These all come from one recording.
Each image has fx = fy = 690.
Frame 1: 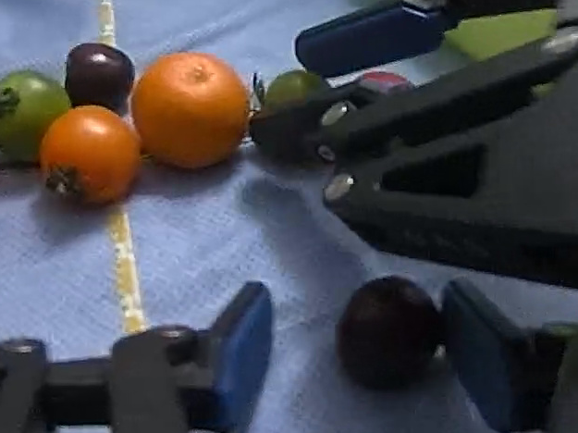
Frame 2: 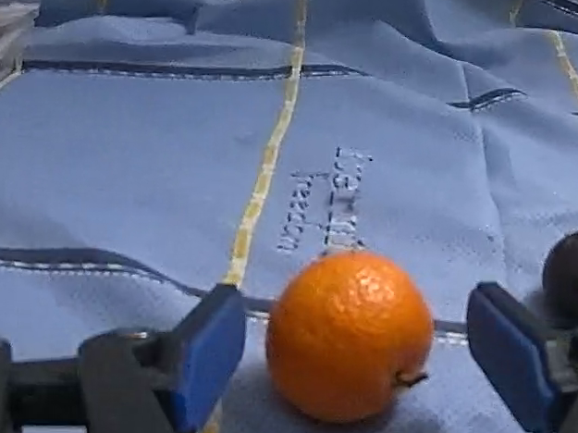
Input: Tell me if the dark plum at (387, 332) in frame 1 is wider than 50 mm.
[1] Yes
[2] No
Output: [2]
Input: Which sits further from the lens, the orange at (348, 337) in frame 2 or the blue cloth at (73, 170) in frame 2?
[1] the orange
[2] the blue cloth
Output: [2]
